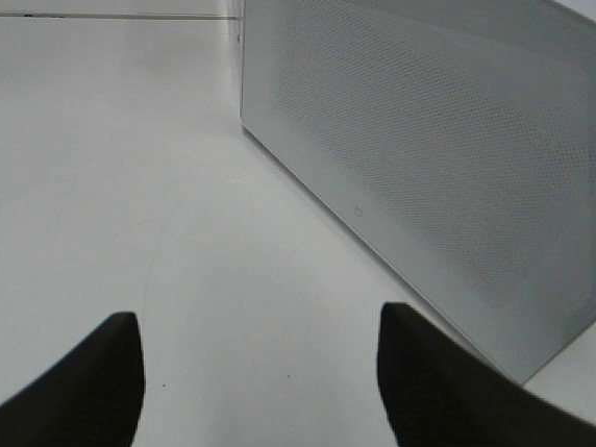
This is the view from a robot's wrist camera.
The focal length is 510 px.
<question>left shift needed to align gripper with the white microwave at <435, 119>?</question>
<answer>no</answer>
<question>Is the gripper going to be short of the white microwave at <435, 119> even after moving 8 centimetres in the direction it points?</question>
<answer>yes</answer>
